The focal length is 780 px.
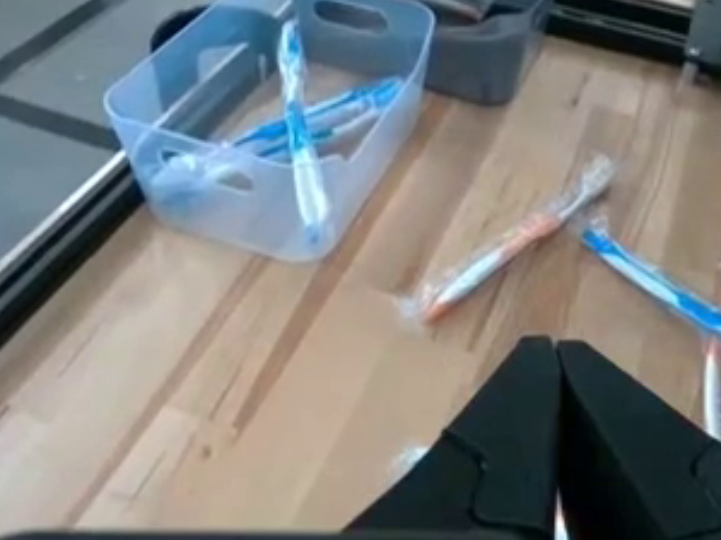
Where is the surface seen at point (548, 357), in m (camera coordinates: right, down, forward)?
(0.024, 0.011, 0.097)

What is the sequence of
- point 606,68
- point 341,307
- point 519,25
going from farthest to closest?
1. point 606,68
2. point 519,25
3. point 341,307

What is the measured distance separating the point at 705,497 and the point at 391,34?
1.735 ft

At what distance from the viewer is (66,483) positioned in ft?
1.26

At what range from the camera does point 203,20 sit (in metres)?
0.54

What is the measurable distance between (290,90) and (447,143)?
114 mm

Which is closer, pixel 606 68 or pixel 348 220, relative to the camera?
pixel 348 220

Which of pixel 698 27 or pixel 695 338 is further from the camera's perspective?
pixel 698 27

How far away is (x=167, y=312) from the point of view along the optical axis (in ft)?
1.49

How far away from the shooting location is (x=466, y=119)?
1.899ft

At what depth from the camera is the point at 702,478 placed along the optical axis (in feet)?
0.21

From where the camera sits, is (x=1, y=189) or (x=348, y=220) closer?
(x=348, y=220)

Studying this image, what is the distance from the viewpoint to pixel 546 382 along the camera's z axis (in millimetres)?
88

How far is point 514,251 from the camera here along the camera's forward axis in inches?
18.72

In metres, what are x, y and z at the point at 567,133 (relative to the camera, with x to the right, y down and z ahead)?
(0.155, -0.102, 0.566)

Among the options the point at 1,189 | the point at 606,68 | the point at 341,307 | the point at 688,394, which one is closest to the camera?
the point at 688,394

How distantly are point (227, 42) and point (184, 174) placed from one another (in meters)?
0.15

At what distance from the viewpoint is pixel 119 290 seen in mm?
467

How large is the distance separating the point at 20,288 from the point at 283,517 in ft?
0.65

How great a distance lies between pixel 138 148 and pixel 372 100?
0.17 metres

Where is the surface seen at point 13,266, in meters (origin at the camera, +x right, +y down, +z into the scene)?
(-0.186, -0.002, 0.459)

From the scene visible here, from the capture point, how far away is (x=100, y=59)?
2.26 meters

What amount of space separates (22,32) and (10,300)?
2.18 m
